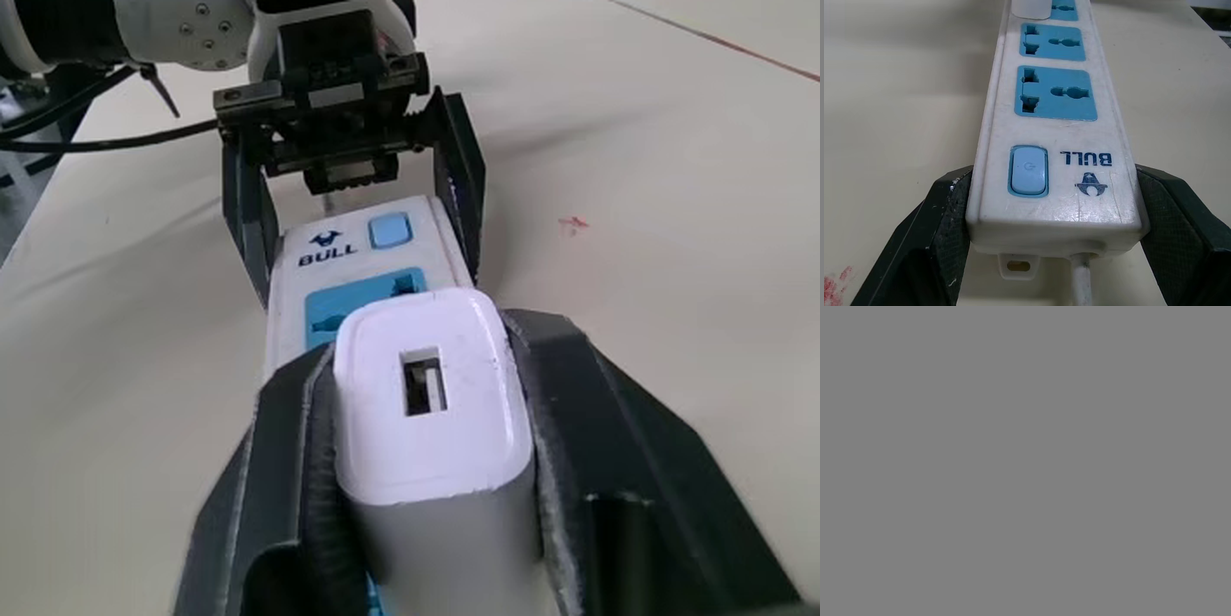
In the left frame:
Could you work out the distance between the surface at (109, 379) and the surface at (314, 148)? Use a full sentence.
The surface at (314, 148) lies at a distance from the surface at (109, 379) of about 117mm.
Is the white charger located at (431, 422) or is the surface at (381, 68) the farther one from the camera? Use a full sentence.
Between the white charger located at (431, 422) and the surface at (381, 68), the object deeper in the scene is the surface at (381, 68).
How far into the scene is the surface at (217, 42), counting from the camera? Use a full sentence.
From where the picture was taken, the surface at (217, 42) is about 278mm away.
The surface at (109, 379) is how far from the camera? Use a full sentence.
The estimated depth of the surface at (109, 379) from the camera is 250mm.
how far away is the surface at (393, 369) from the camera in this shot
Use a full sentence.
The surface at (393, 369) lies at roughly 89mm from the camera.
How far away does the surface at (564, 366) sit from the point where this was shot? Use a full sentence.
By my estimate, the surface at (564, 366) is 78mm from the camera.
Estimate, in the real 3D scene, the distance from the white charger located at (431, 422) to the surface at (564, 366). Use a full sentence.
Measured in 3D, the distance from the white charger located at (431, 422) to the surface at (564, 366) is 16mm.
